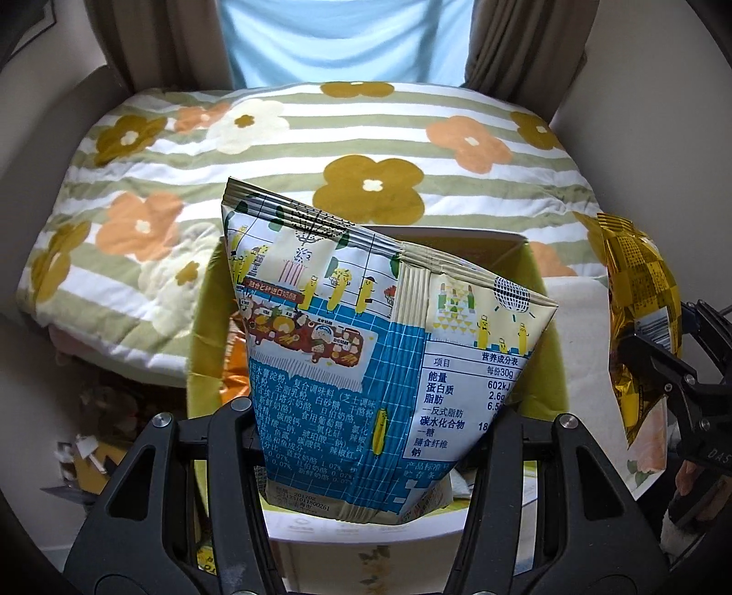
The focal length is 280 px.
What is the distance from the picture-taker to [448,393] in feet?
0.218

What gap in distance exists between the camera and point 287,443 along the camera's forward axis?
64 mm

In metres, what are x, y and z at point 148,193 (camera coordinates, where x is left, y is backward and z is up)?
(0.608, -0.586, 0.244)

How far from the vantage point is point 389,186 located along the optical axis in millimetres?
674

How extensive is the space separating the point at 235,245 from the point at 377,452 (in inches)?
2.71

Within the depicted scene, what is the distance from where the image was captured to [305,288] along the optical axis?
72mm

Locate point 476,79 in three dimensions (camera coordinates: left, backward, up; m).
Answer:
(-0.489, -0.951, 0.896)

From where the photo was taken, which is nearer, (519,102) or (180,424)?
(180,424)

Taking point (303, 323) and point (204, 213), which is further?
point (204, 213)

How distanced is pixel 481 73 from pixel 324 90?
70.2cm

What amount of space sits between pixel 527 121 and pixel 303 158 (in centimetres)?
91.0

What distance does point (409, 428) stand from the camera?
0.065m

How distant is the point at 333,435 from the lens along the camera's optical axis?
6.5 centimetres

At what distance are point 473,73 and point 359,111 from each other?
62.6 cm

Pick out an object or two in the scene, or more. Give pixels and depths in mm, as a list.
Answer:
- blue-and-white bag (366, 366): 68 mm
- open box (547, 374): 215 mm

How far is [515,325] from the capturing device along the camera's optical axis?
0.073 metres

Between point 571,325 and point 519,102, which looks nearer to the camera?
point 571,325

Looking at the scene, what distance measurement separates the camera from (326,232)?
0.080 m
